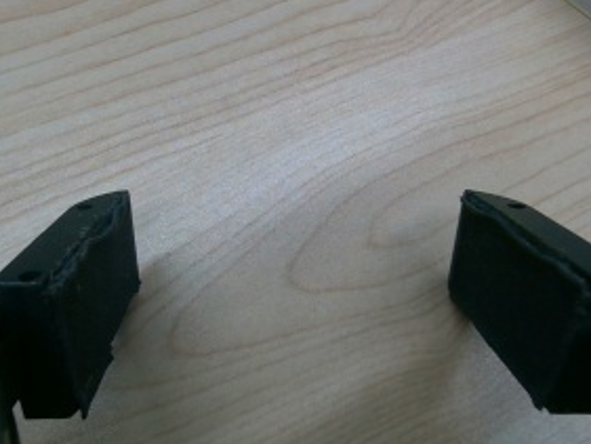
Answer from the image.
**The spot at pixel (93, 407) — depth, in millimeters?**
89

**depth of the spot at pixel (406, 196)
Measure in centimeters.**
11.6

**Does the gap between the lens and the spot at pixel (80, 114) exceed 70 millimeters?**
yep

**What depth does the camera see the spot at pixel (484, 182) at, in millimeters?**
120

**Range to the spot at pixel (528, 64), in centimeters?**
13.9

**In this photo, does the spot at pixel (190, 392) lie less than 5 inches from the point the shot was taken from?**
yep

